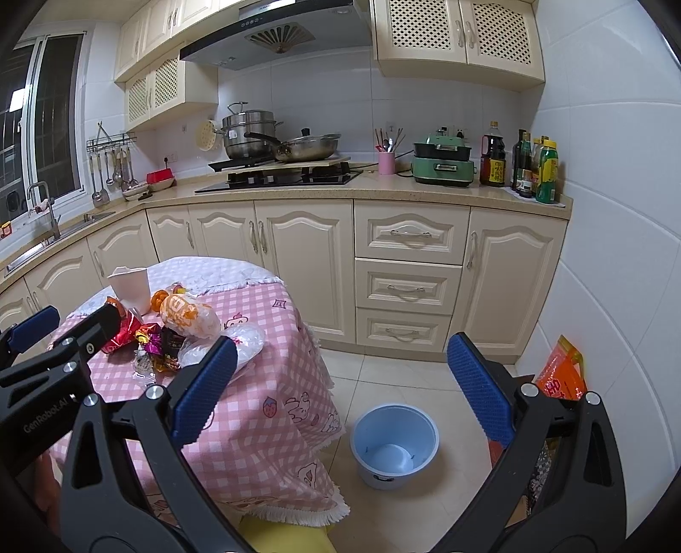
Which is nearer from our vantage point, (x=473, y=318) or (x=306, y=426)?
(x=306, y=426)

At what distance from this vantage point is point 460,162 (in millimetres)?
844

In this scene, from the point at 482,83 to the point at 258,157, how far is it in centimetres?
120.6

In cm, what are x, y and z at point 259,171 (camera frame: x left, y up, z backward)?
(36.9, 40.3, -108.6)

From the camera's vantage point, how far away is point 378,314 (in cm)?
107.7

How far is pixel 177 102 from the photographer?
1127 millimetres

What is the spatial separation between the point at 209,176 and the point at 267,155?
68.7 cm

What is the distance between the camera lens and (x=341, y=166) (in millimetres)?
1141

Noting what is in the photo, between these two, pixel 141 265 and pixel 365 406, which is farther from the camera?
pixel 141 265

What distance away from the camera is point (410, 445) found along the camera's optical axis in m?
0.714

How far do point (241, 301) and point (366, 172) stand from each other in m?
1.036

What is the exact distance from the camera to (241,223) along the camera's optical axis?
1052 millimetres

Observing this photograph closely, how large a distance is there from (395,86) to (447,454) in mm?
1681

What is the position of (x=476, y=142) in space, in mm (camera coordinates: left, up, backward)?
(-700, 625, -1149)

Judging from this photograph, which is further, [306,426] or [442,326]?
[442,326]

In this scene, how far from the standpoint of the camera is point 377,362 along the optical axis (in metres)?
1.178

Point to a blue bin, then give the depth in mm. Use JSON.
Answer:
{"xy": [393, 445], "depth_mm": 761}

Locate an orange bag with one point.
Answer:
[561,376]

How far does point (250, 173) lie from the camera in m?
1.106
